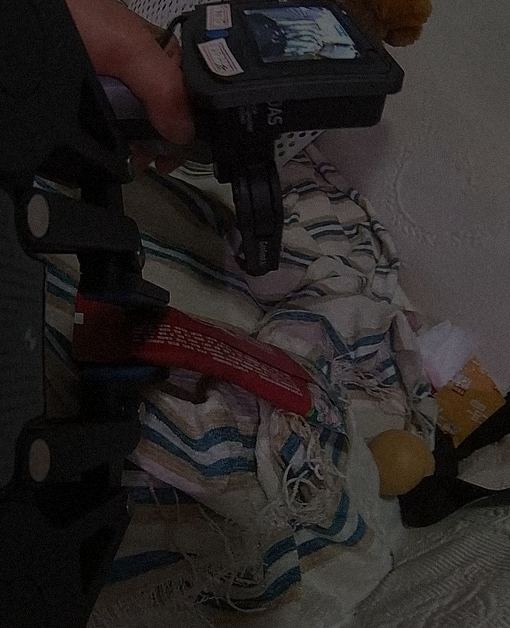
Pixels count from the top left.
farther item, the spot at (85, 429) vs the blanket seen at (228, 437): the blanket seen at (228, 437)
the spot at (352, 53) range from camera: 6.1 inches
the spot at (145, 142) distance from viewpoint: 7.9 inches
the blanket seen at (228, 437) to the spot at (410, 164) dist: 17.2 inches
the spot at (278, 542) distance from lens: 5.2 inches
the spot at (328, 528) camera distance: 5.7 inches
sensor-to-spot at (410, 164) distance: 18.3 inches
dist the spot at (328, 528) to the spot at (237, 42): 8.4 inches
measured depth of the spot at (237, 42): 6.4 inches
